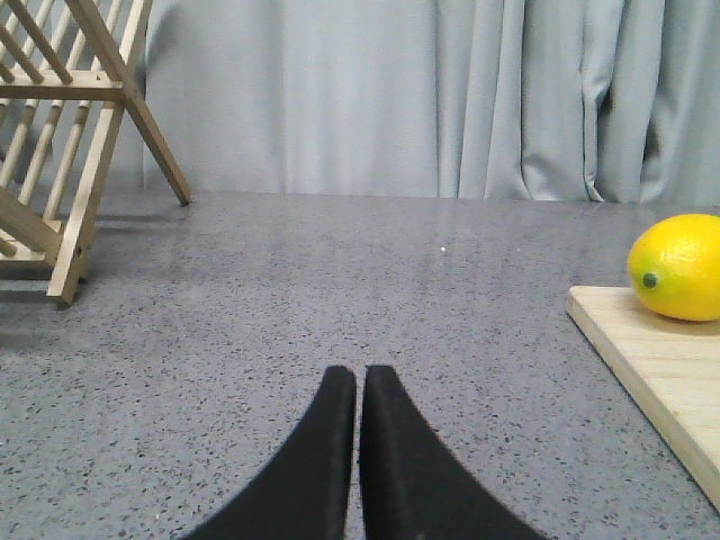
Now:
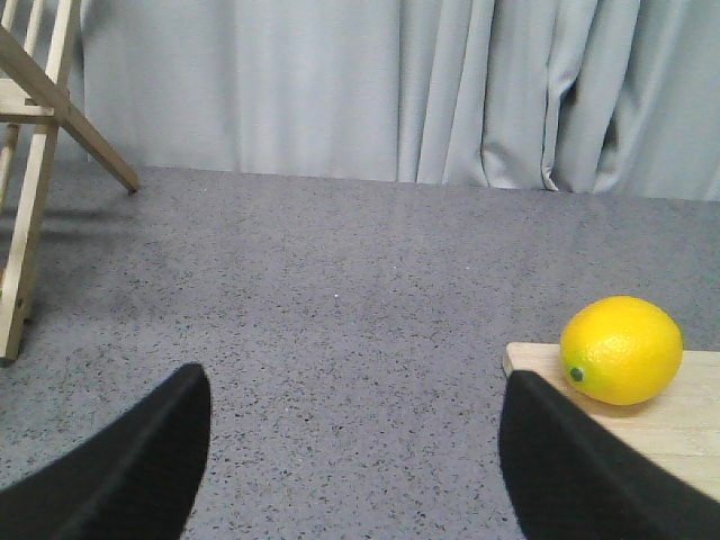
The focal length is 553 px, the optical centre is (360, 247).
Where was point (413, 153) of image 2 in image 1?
[453, 168]
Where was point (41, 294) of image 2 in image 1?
[96, 264]
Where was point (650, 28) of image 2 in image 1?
[678, 34]
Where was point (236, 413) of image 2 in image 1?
[290, 341]
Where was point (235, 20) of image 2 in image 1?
[284, 47]
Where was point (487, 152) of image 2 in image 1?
[527, 166]
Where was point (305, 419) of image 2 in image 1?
[361, 346]
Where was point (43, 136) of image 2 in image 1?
[110, 111]
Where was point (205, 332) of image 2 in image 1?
[256, 289]
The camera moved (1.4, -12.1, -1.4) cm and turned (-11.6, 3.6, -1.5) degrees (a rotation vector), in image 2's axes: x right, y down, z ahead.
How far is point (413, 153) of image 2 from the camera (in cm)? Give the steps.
Match in image 1: (453, 168)
Lens distortion: small
Without the rotation = (453, 168) rotated by (11.6, -3.6, 1.5) degrees = (425, 52)
Parallax in y = 52 − 153 = -101 px
Pixels from centre = 52 − 247 = -195 px
Depth = (focal length × move down − pixels from centre × move ahead) / parallax = (553 × (-12.1) − (-195) × (-1.4)) / (-101) = (-6691.3 − 273) / (-101) = -6964.3 / (-101) = 69.0 cm
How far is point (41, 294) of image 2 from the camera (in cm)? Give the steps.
Match in image 1: (96, 264)
Lens distortion: small
Without the rotation = (96, 264) rotated by (11.6, -3.6, 1.5) degrees = (48, 142)
Parallax in y = 142 − 294 = -152 px
Pixels from centre = 142 − 247 = -105 px
Depth = (focal length × move down − pixels from centre × move ahead) / parallax = (553 × (-12.1) − (-105) × (-1.4)) / (-152) = (-6691.3 − 147) / (-152) = -6838.3 / (-152) = 45.0 cm
